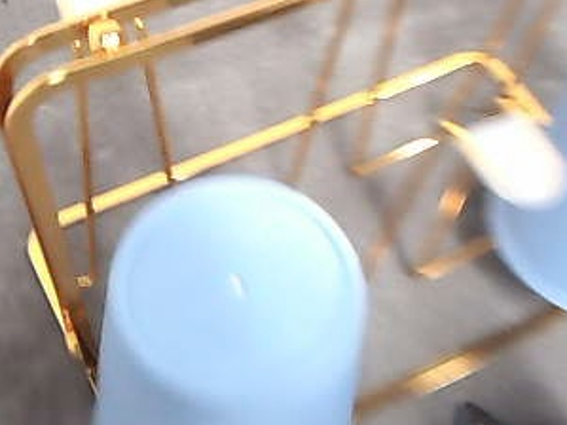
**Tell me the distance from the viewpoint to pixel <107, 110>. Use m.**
Approximately 0.383 m.

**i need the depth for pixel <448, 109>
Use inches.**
Approximately 15.7 in.

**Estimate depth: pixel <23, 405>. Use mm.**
Approximately 317 mm.

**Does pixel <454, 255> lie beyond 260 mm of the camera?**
Yes.

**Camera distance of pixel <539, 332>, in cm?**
Approximately 35.3 cm.

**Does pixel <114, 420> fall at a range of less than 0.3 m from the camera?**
Yes.

